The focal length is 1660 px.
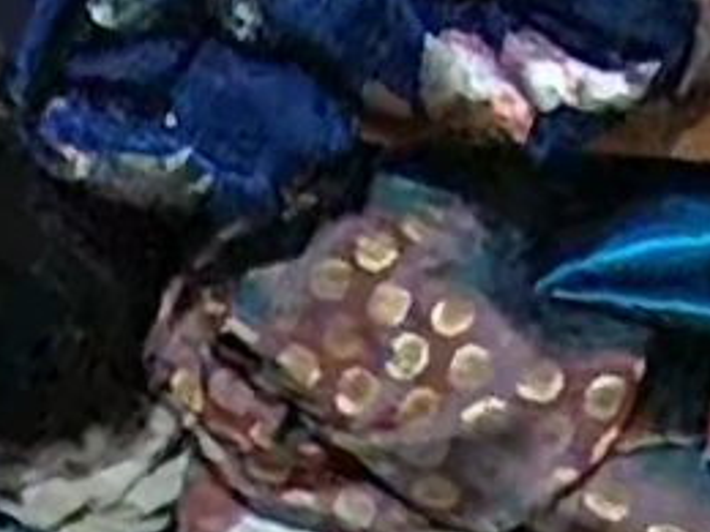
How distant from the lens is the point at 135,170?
565 millimetres

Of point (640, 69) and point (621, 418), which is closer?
point (640, 69)

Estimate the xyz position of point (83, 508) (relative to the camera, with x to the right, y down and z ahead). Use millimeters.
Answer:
(-118, 105, 727)

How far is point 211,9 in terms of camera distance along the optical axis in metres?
0.57

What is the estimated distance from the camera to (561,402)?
1.982 ft

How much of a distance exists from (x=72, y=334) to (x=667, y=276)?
246 millimetres

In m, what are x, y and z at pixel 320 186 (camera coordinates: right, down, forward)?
(-0.013, -0.030, 0.633)

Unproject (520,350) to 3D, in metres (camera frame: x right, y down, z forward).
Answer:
(0.060, 0.031, 0.609)

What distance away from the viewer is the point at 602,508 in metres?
0.61

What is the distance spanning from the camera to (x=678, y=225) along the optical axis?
627 millimetres

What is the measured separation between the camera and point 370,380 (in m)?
0.61

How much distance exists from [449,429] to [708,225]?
125mm

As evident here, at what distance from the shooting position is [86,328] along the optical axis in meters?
0.69

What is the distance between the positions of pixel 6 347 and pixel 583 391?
25.3 cm

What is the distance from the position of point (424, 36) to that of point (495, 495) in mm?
170

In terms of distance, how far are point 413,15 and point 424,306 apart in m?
0.11

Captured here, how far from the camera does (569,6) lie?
548 mm

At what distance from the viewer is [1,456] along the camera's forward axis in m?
0.73
